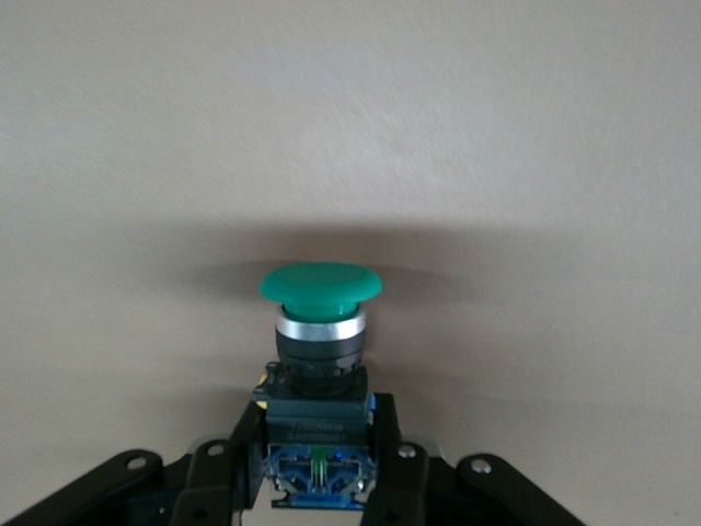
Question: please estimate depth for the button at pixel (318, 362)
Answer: 13.4 cm

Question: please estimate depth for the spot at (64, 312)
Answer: 17.2 cm

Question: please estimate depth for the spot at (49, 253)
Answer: 16.8 cm

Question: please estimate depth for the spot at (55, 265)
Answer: 16.9 cm

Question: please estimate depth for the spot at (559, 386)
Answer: 16.5 cm

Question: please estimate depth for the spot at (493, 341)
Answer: 16.4 cm

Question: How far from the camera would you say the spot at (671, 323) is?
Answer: 15.9 cm

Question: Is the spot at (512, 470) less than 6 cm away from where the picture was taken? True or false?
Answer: False

